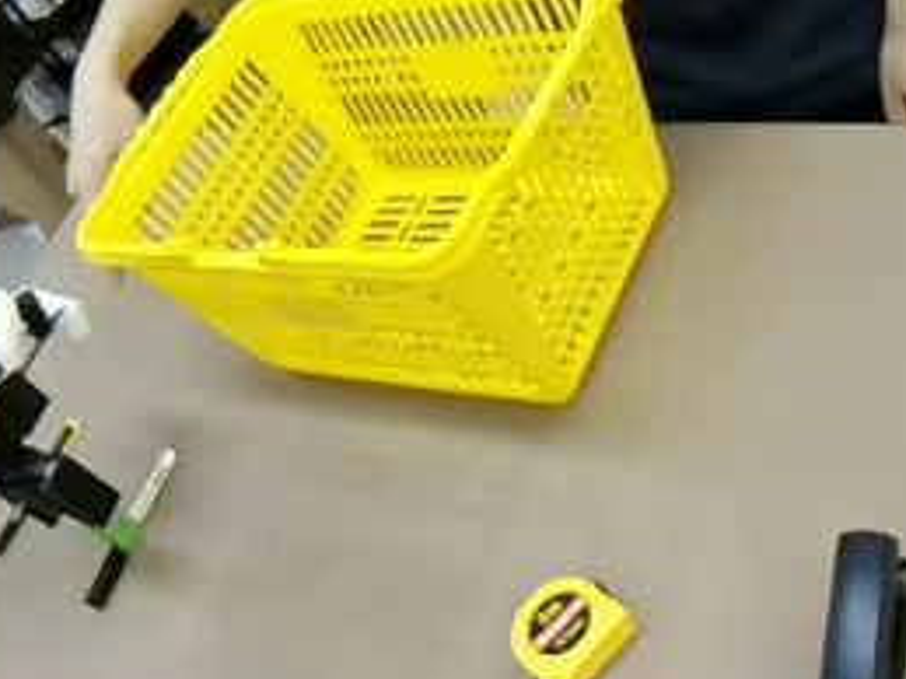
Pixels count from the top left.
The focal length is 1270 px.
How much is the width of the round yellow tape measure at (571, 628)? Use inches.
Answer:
2.4
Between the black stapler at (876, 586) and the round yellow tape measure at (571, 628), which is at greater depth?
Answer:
round yellow tape measure
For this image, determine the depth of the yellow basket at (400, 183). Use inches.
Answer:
39.4
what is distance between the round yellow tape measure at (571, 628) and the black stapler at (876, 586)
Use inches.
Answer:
7.0
